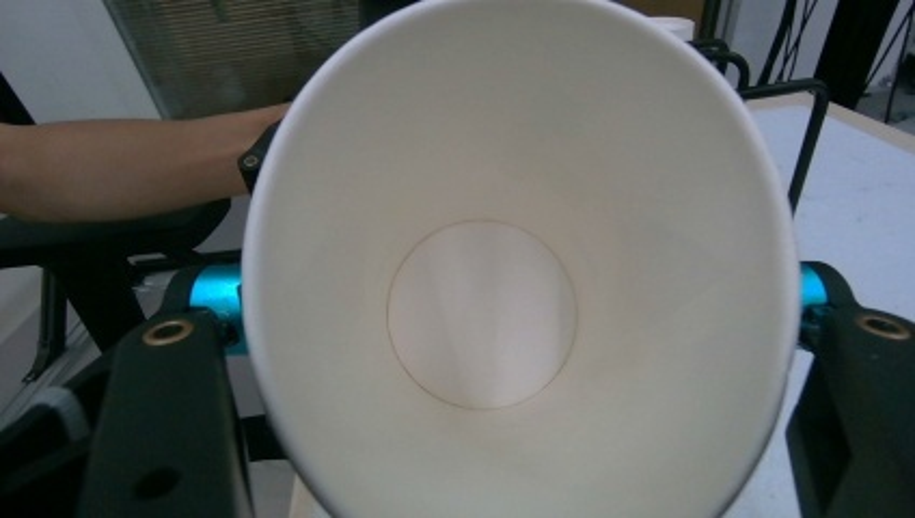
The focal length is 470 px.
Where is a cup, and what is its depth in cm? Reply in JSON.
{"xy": [519, 268], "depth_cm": 12.0}
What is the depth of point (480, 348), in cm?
11.4
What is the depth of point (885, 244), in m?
0.319
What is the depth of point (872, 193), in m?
0.369
